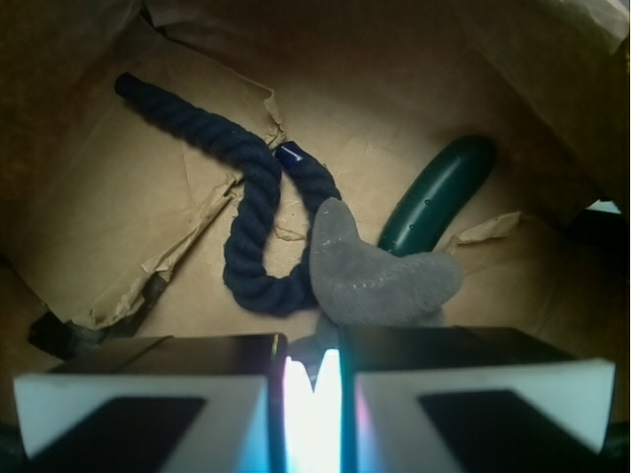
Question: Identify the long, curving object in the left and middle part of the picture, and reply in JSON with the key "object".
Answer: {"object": "navy blue rope"}

Question: How far does the camera sit from the spot at pixel column 277, row 167, in centimeters? Tell me briefly.
Answer: Depth: 14.4 centimetres.

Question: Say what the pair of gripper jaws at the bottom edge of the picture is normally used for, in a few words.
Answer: Grasping and holding objects

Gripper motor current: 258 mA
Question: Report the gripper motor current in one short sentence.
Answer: The gripper motor current is 258 mA.

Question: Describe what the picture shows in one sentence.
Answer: A robot gripper is above a dark blue twisted rope, a soft gray fuzzy object and a dark green, rounded elongated object lying on crumpled brown paper or cardboard.

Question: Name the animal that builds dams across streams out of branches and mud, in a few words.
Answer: The beaver

